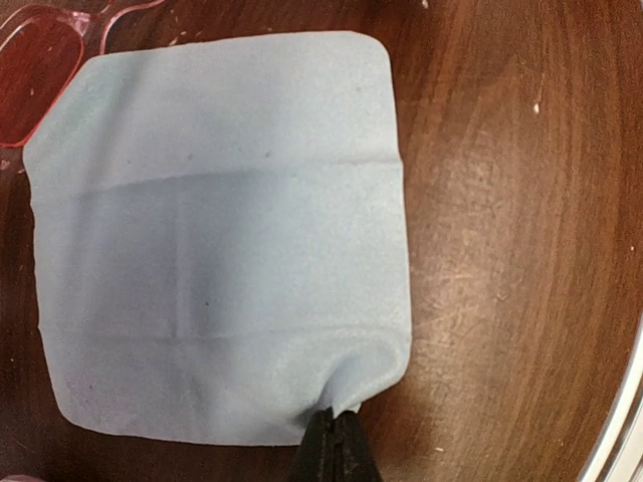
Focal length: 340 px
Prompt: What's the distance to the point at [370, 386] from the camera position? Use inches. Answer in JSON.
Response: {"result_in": 3.7}

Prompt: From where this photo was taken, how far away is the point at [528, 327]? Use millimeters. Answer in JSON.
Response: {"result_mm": 95}

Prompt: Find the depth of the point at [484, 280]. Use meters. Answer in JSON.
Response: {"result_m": 0.096}

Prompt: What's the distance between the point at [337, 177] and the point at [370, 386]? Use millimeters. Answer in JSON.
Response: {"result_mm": 62}

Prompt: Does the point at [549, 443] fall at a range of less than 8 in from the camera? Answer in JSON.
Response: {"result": true}

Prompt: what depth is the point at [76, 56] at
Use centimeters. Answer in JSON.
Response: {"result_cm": 9.2}

